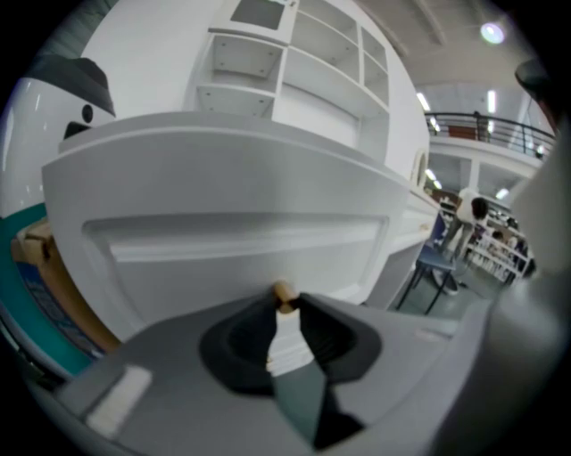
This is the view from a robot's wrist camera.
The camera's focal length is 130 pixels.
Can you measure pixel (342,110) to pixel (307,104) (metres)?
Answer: Close to 0.267 m.
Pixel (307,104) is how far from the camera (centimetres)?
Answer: That's 57.8 cm.
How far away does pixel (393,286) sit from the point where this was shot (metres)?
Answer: Looks like 0.589 m.
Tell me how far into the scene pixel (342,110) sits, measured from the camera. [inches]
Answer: Roughly 26.0 in.
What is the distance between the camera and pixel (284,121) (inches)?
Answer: Its depth is about 22.7 in.
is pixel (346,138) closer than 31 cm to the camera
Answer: nope
